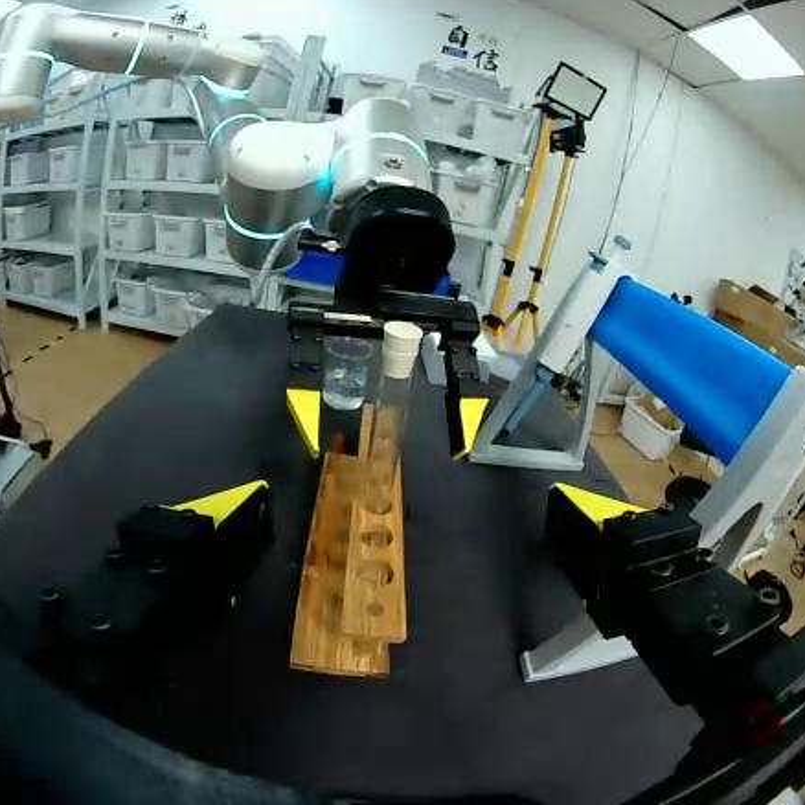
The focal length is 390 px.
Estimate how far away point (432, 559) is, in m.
0.32
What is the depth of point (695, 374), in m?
0.21
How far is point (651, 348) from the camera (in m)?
0.26
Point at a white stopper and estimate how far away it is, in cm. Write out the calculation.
Pixel: (401, 335)
Endpoints: (402, 322), (402, 377)
Size in pixels = 377 - 322 = 55 px
Physical size: about 3.0 cm
Distance from the camera = focal length * physical size / size in pixels = 390 * 3.0 / 55 = 21.3 cm
